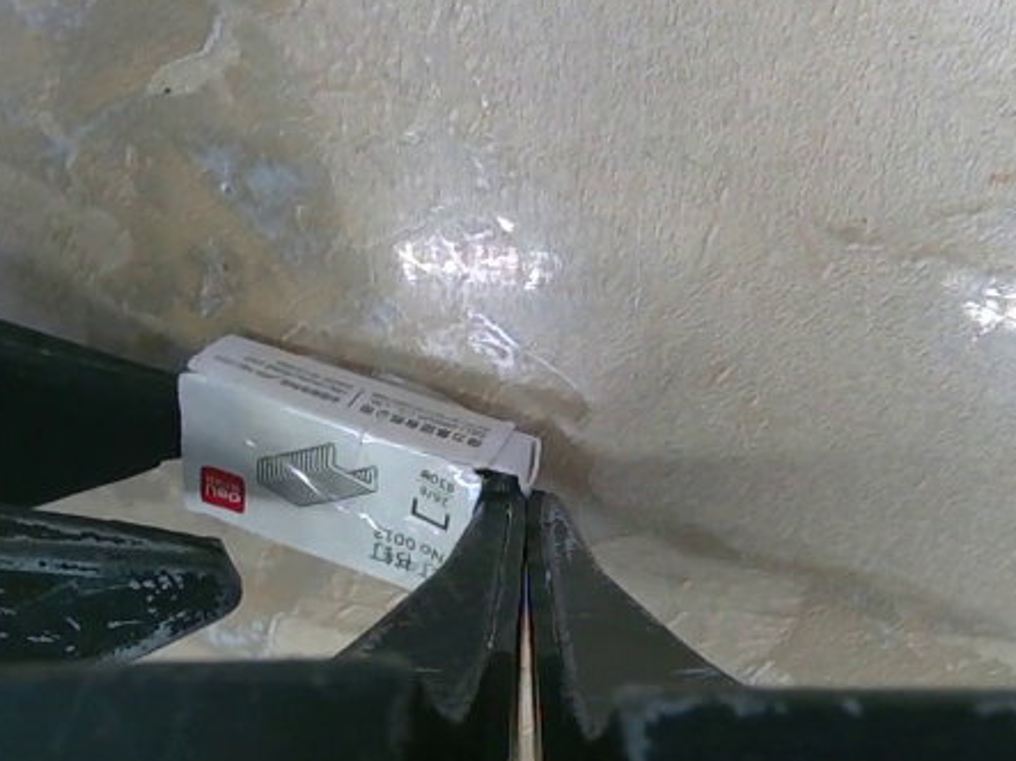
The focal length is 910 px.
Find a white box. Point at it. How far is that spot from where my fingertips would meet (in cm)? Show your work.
Where the fingertips would meet: pixel (527, 514), depth: about 14.9 cm
White box: pixel (342, 466), depth: about 14.8 cm
Ahead = object depth - fingertip depth = 14.8 - 14.9 = -0.1 cm
Right of the fingertips: about -3.0 cm
Down from the fingertips: about -0.8 cm
Total distance = sqrt(ahead^2 + right^2 + down^2) = sqrt((-0.1)^2 + (-3.0)^2 + (-0.8)^2) = 3.1 cm
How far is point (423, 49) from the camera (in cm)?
13.5
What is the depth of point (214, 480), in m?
0.158
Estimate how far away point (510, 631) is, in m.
0.089
